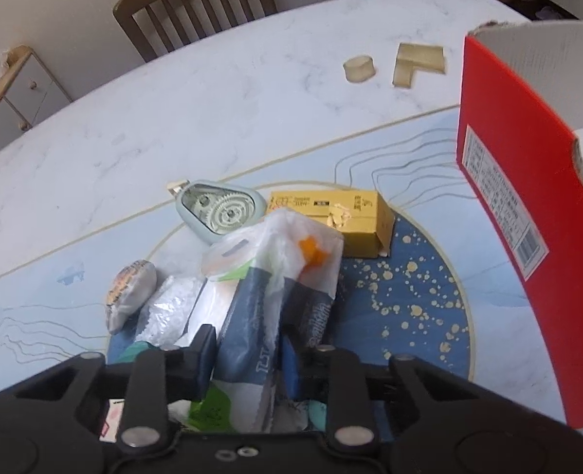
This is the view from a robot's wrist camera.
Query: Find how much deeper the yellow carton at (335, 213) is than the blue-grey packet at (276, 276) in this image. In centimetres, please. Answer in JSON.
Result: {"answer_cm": 8.1}
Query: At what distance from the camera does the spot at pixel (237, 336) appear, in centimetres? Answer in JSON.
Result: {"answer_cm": 12.2}
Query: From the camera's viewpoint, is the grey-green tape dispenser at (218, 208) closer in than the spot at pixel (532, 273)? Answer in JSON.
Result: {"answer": false}
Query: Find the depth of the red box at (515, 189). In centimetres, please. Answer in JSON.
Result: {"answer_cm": 18.0}
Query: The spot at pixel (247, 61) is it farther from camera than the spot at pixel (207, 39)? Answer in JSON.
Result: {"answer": false}
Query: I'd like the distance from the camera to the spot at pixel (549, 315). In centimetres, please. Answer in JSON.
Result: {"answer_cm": 16.7}
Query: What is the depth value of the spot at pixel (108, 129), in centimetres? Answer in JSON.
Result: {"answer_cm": 40.2}
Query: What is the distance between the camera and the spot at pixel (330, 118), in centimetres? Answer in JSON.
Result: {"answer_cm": 31.2}
